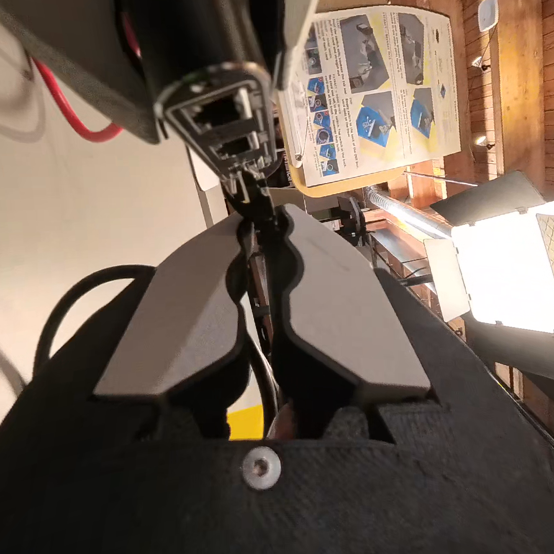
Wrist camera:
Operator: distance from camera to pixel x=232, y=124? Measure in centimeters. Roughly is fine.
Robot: 7 centimeters
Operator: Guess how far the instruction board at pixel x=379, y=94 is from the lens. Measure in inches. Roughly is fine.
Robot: 23 inches
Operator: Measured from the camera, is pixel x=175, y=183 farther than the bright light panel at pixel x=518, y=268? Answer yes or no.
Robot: No
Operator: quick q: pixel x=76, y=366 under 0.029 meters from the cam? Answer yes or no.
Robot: No
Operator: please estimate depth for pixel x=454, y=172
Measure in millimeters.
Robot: 4381 millimeters
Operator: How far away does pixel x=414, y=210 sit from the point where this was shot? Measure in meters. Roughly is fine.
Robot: 4.95 meters
